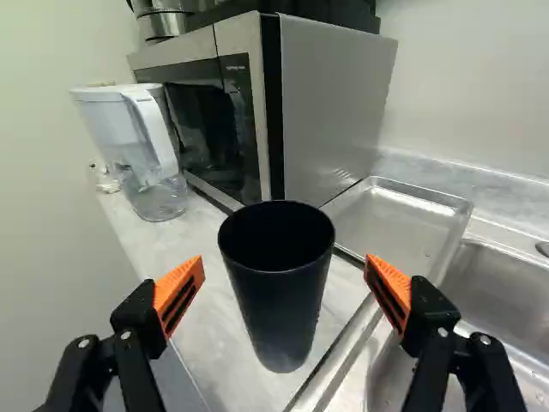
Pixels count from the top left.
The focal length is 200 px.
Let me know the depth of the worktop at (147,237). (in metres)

0.421 metres.

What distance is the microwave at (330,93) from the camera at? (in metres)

Estimated at 0.316 metres.

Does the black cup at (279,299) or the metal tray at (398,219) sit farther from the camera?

the metal tray

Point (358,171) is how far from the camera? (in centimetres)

51.3 centimetres.

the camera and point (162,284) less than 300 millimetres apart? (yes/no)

Yes

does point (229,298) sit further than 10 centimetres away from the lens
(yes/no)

Yes

